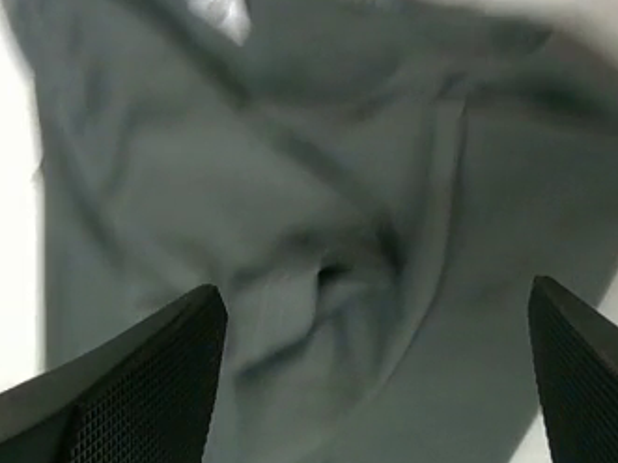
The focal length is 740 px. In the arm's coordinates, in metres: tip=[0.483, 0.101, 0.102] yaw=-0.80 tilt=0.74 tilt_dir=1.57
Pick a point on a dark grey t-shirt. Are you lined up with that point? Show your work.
Dark grey t-shirt: at (368, 163)
Spot straight below the gripper: (513, 195)
Error right in the picture ≈ -0.049 m
Error up in the picture ≈ 0.001 m
Picture right, in the arm's axes = (cos(yaw), sin(yaw)) = (cos(-0.80), sin(-0.80)) = (0.697, -0.717)
Picture up, in the arm's axes = (-sin(yaw), cos(yaw)) = (0.717, 0.697)
Move = error right × picture right + error up × picture up = -0.049 × (0.697, -0.717) + 0.001 × (0.717, 0.697) = (-0.033, 0.036) m
New position = tip + move = (0.483, 0.101) + (-0.033, 0.036) = (0.450, 0.137) m
Distance to move = √((-0.033)² + 0.036²) = 0.049 m
Lined up (within 0.02 m)? 0.049 ≥ 0.02, so no
